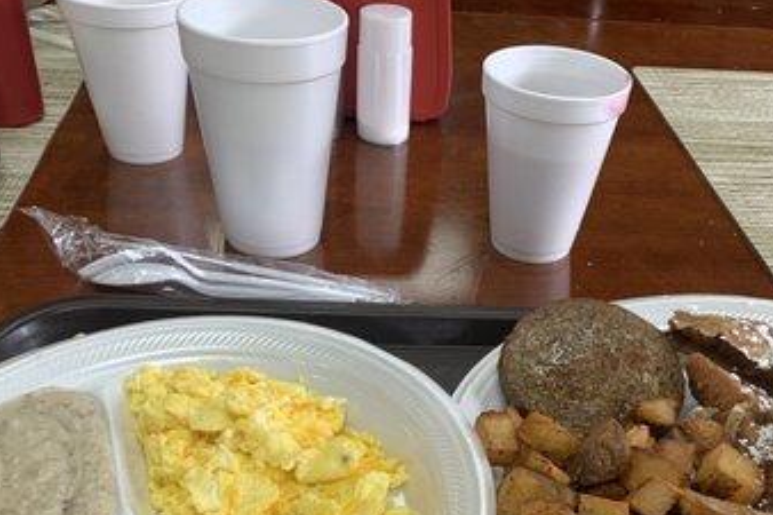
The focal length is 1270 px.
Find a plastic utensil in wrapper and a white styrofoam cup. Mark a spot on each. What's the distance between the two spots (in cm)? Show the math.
Plastic utensil in wrapper: at (193, 266), depth ≈ 55.0 cm
White styrofoam cup: at (266, 108), depth ≈ 52.3 cm
Difference in the image plane ≈ 7.1 cm
Depth difference = 55.0 − 52.3 = 2.7 cm
Straight-line distance = √(difference in the image plane² + depth difference²) = √(7.1² + 2.7²) = 7.6 cm
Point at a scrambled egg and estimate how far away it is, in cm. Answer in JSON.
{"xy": [268, 474], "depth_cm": 47.2}
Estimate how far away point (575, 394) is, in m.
0.475
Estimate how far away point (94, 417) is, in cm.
47.1
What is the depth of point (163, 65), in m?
0.603
